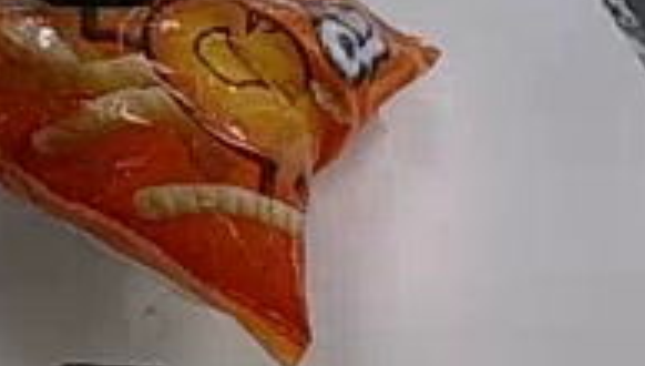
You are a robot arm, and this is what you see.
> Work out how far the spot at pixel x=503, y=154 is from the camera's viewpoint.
0.401m
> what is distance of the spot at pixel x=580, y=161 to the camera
0.422m
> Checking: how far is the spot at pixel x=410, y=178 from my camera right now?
0.365m
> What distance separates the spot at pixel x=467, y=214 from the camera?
0.362m
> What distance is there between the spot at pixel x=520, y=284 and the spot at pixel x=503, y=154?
0.086m
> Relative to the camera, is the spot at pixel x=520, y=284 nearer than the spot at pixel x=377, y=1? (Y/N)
Y
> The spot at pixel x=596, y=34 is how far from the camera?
0.517m
